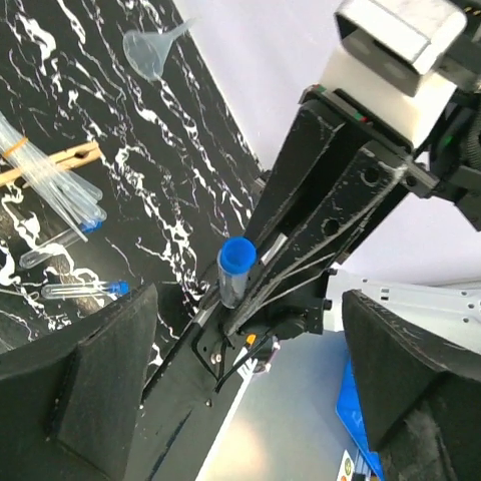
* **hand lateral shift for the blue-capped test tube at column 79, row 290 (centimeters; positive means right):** -16.9
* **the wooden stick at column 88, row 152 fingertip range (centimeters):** 32.5
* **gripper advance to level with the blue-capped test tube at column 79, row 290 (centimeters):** 12.7
